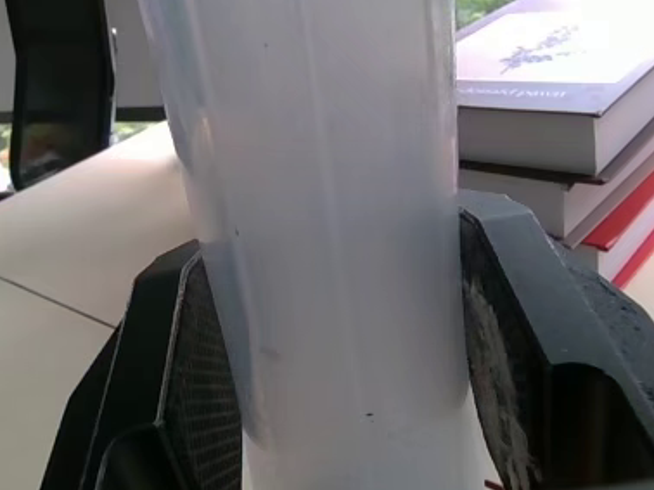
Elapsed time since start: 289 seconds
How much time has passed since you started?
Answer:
289 seconds have passed since the start.
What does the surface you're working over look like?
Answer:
It is a pale, off-white tabletop with a thin dark seam running across part of it.
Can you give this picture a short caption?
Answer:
A robot gripper holds a cloudy, translucent cylindrical object near a stack of books.
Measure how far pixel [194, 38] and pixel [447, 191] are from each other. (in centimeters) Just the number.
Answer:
4
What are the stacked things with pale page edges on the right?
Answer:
They are a stack of books.
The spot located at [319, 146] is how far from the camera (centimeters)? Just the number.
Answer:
8
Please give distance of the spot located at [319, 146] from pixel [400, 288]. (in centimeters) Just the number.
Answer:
2
